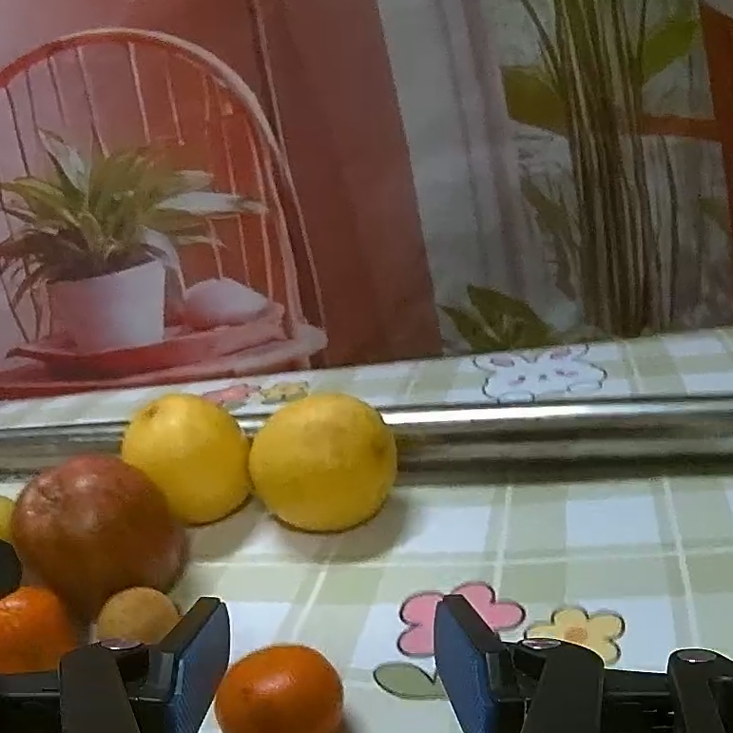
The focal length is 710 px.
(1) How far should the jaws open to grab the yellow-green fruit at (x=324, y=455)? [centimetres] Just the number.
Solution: 5.9
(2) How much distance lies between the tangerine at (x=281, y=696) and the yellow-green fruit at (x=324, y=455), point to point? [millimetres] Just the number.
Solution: 109
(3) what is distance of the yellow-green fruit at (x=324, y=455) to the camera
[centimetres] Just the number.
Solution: 27.0
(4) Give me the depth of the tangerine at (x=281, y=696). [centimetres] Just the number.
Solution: 18.1
